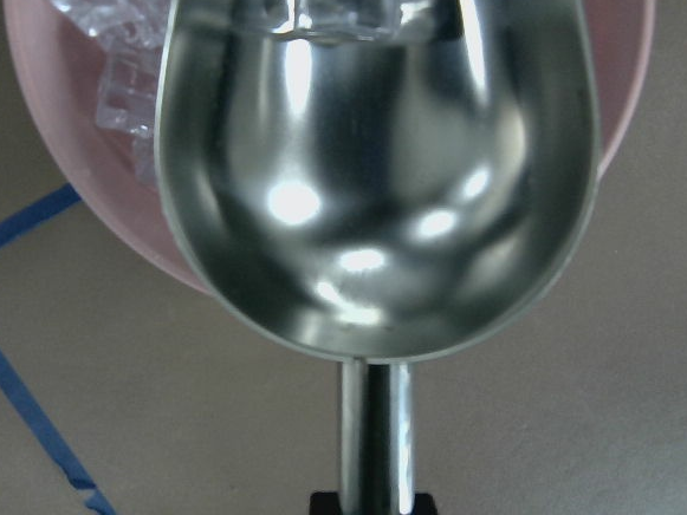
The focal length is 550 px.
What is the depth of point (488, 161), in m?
0.147
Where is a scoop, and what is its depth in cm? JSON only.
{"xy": [377, 178], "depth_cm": 14.6}
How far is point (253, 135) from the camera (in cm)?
14.3
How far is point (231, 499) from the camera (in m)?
0.277
